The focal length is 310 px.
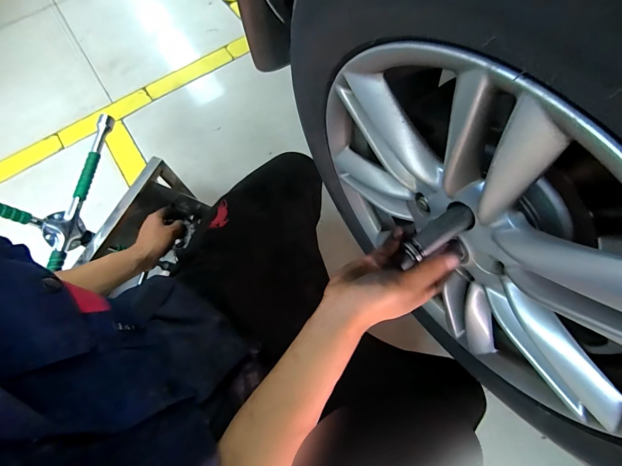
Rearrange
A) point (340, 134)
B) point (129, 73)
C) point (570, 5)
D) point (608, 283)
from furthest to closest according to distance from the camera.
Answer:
point (129, 73), point (340, 134), point (608, 283), point (570, 5)

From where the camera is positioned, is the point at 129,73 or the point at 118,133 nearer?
the point at 118,133

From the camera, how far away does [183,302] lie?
1.379 ft

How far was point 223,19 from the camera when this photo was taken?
43.64 inches

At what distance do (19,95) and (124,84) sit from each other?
0.340 metres

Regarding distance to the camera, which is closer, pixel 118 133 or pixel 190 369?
pixel 190 369

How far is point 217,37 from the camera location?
109.0 centimetres

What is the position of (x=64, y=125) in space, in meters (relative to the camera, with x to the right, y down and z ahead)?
(-0.792, -0.347, 0.989)

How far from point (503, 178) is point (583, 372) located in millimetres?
225

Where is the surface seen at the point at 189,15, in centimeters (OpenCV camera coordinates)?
(-44.5, -79.4, 112.4)

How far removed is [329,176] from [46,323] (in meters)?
0.440

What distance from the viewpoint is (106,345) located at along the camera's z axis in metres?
0.262

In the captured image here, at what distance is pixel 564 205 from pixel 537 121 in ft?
0.541

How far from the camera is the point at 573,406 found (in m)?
0.330

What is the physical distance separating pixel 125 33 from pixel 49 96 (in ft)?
1.108

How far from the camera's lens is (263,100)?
3.176 ft

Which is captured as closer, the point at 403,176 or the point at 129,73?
the point at 403,176

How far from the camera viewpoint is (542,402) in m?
0.381

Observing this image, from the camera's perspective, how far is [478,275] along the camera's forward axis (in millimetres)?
373

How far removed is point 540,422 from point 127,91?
1.316m

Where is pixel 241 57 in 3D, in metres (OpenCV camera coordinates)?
(-0.237, -0.598, 1.047)

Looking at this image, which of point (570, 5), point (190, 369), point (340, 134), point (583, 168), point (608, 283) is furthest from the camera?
point (340, 134)

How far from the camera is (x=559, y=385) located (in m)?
0.337
